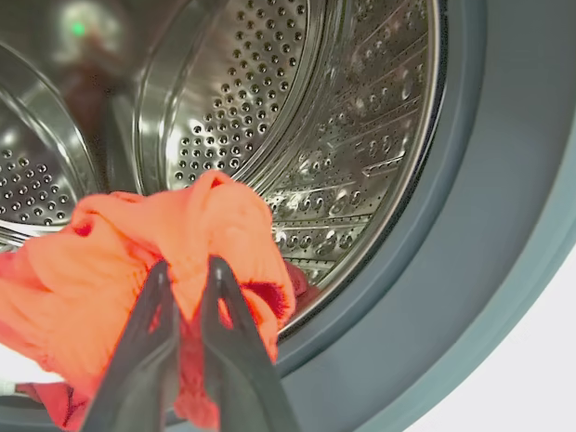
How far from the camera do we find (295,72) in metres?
0.459

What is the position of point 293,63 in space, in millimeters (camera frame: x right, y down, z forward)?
(5, -150, 453)

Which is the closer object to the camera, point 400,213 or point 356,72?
point 400,213

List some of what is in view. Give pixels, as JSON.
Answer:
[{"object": "red clothes", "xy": [73, 294]}]

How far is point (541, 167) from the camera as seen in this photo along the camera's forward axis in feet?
0.557

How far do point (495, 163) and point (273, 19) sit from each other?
29.8 cm

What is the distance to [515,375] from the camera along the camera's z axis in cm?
24.1

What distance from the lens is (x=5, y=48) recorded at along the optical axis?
0.349 metres

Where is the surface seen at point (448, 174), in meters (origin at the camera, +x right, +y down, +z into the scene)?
(0.069, -0.019, 0.218)

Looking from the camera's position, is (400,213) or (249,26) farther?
(249,26)

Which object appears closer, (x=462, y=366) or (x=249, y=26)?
(x=462, y=366)

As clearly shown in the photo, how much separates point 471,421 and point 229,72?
13.30 inches

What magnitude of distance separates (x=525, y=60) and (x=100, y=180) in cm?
39.0

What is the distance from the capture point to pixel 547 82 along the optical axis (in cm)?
15.5

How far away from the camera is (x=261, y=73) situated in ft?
1.479

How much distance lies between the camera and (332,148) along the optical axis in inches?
17.76

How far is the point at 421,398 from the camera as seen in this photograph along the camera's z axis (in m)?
0.214

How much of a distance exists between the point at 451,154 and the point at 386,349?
0.095 metres
